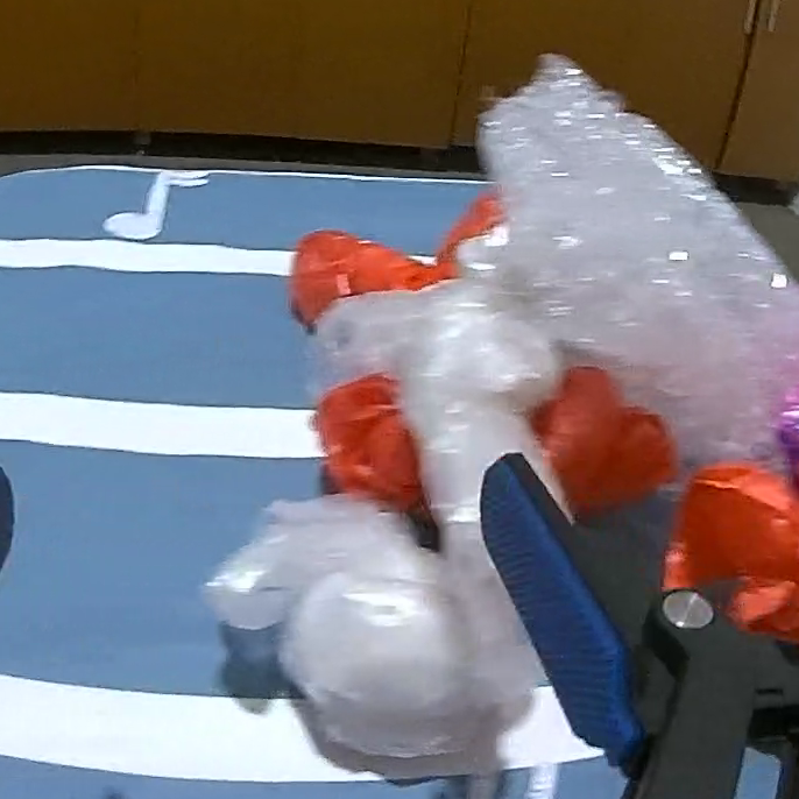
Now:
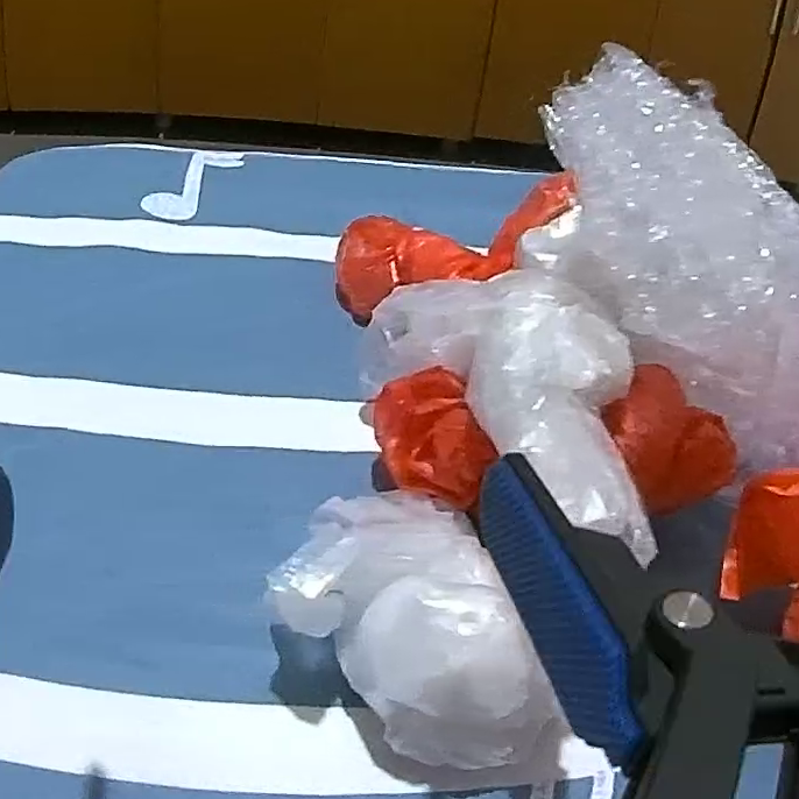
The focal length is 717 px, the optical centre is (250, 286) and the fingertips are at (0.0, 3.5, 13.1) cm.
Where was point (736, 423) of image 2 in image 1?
[676, 421]
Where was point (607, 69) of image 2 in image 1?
[541, 81]
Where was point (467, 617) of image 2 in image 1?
[387, 610]
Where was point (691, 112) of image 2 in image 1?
[608, 121]
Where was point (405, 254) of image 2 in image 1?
[354, 266]
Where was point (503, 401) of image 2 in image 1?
[425, 406]
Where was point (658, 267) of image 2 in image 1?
[581, 272]
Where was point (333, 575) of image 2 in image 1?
[264, 572]
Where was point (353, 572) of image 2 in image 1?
[283, 569]
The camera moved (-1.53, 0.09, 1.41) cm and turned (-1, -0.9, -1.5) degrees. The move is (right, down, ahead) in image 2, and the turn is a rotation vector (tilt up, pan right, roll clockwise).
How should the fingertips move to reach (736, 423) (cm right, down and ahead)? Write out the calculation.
In image 1: (676, 421)
Lens distortion: too large to triangulate
Depth by eye ~ 20.1 cm
Right of the camera ~ 16.7 cm
Down from the camera ~ 4.7 cm
From the fingertips = (right, down, depth) - fingertips = (16.7, 4.7, 20.1) - (0.0, 3.5, 13.1) = (16.7, 1.2, 7.0) cm
Would the fingertips close on that exact spot? no
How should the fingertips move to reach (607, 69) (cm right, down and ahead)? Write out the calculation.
In image 1: (541, 81)
Lens distortion: too large to triangulate
Depth by eye ~ 26.2 cm
Right of the camera ~ 14.8 cm
Down from the camera ~ -9.0 cm
From the fingertips = (right, down, depth) - fingertips = (14.8, -9.0, 26.2) - (0.0, 3.5, 13.1) = (14.8, -12.5, 13.1) cm
Would the fingertips close on that exact spot? no
